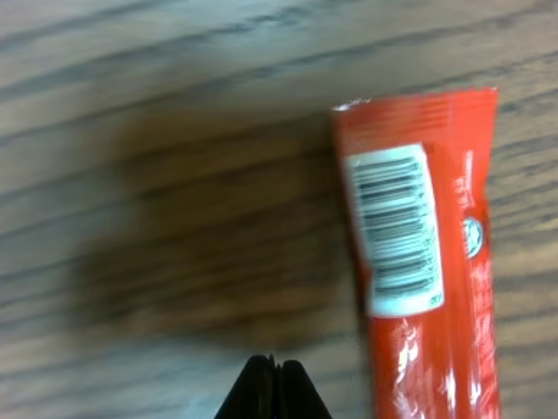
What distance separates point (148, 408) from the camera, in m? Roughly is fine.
0.10 metres
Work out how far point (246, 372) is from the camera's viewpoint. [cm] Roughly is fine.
8 centimetres
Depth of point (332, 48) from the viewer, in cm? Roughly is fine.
9 centimetres
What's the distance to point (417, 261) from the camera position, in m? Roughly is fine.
0.08 metres
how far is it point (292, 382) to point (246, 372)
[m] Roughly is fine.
0.01 metres
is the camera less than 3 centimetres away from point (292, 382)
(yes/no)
No
